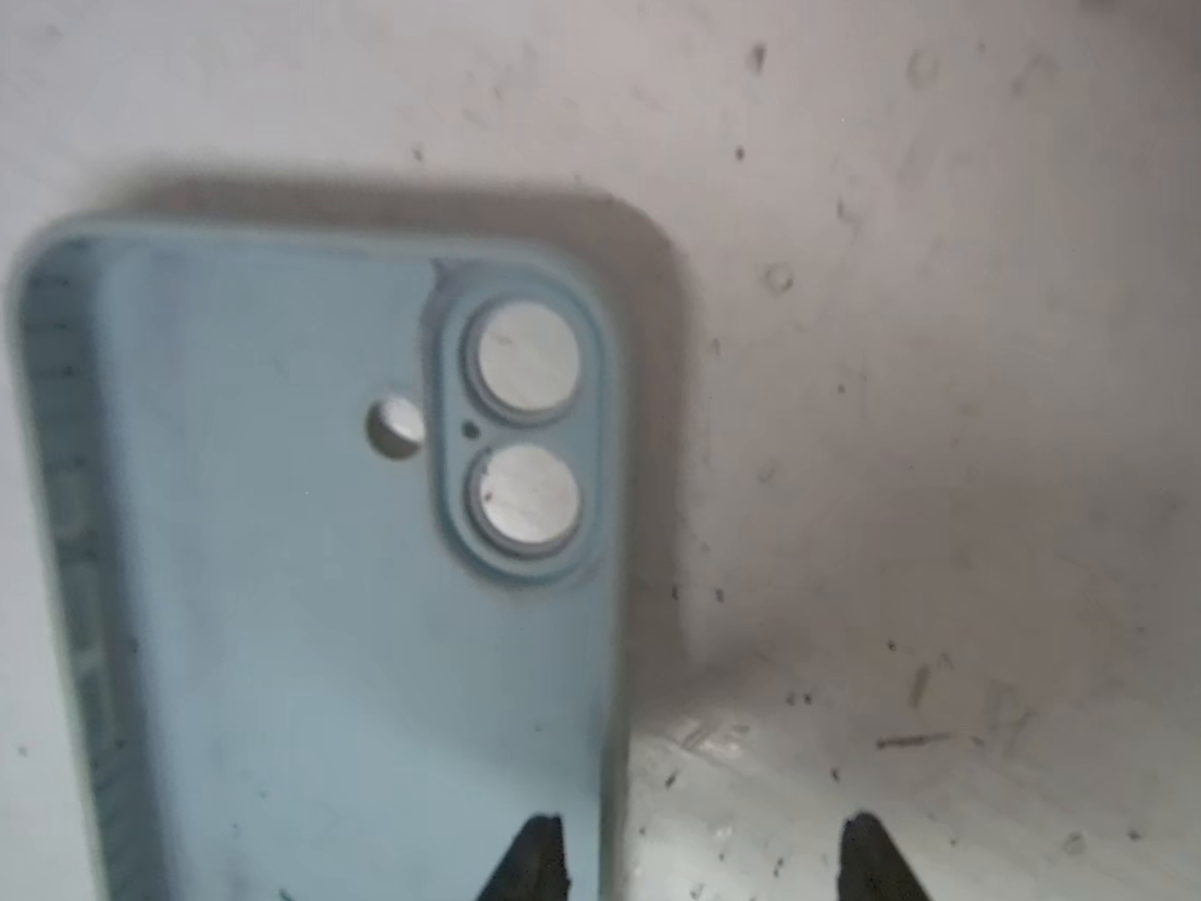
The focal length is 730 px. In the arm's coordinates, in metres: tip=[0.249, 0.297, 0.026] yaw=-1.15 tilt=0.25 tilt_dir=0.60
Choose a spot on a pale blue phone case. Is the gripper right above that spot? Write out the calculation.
Pale blue phone case: pixel (348, 681)
Spot straight below the gripper: (700, 766)
Offset right in the picture ≈ -0.051 m
Offset up in the picture ≈ 0.014 m
Picture right, in the arm's axes = (cos(yaw), sin(yaw)) = (cos(-1.15), sin(-1.15)) = (0.408, -0.913)
Picture up, in the arm's axes = (-sin(yaw), cos(yaw)) = (0.913, 0.408)
Move = offset right × picture right + offset up × picture up = -0.051 × (0.408, -0.913) + 0.014 × (0.913, 0.408) = (-0.008, 0.052) m
Target = tip + move = (0.249, 0.297) + (-0.008, 0.052) = (0.241, 0.349) m
Distance to move = √((-0.008)² + 0.052²) = 0.053 m
Lined up (within 0.02 m)? 0.053 ≥ 0.02, so no
